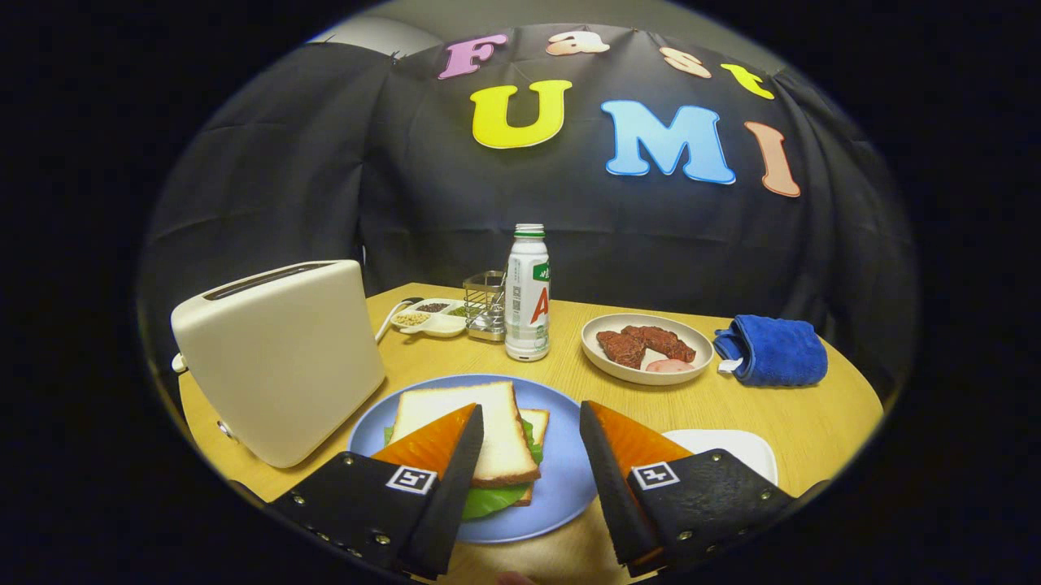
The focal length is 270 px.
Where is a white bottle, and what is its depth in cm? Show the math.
Position in the image: (527, 297)
Edge pixels: (504, 292), (548, 292)
Apparent size = 548 - 504 = 44 px
Actual size ≈ 5.8 cm
Distance = focal length * actual size / apparent size = 270 * 5.8 / 44 = 35.6 cm
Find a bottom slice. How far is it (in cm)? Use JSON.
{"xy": [537, 426], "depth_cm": 21.6}
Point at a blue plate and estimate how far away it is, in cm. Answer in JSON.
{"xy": [568, 471], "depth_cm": 17.4}
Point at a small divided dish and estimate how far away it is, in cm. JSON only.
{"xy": [431, 318], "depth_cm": 47.3}
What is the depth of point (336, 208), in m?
0.707
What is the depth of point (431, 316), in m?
0.481
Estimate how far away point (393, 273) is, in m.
0.854
